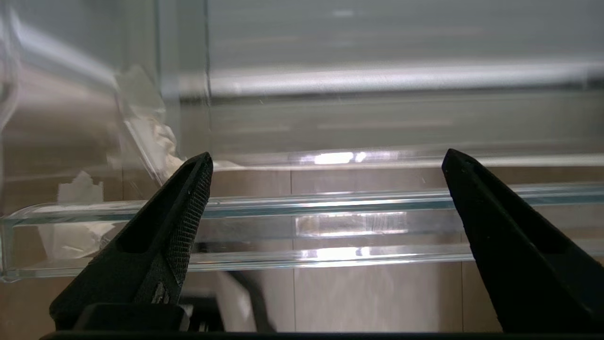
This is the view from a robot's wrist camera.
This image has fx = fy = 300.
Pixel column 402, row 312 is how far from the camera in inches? 43.7 inches.
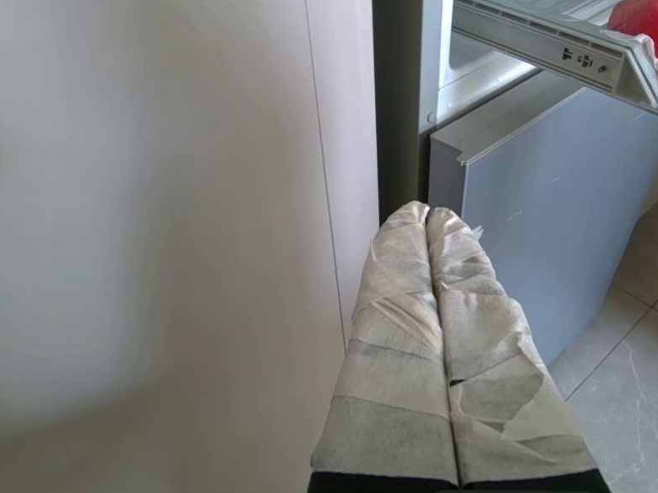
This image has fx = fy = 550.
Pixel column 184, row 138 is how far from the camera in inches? 16.3 inches.
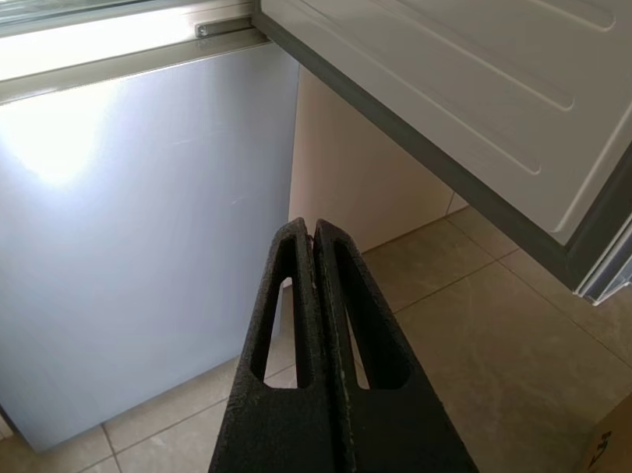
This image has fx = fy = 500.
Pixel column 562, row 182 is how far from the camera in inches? 15.9 inches.
